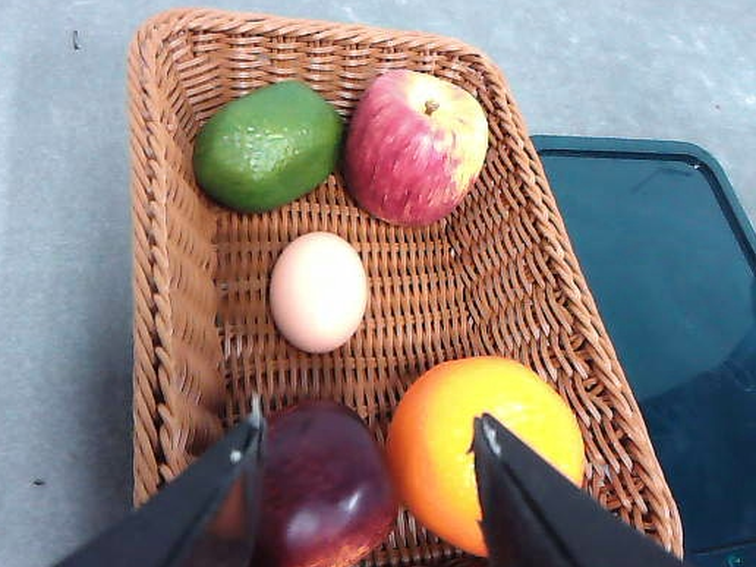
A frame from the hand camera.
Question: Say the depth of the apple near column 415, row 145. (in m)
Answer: 0.309 metres.

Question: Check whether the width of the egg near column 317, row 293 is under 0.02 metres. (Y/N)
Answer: N.

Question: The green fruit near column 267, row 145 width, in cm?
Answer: 5.3 centimetres.

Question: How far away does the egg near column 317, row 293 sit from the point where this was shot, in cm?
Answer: 28.7 centimetres.

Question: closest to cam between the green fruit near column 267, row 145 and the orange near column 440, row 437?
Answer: The orange.

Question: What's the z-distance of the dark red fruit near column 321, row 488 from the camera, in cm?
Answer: 22.1 centimetres.

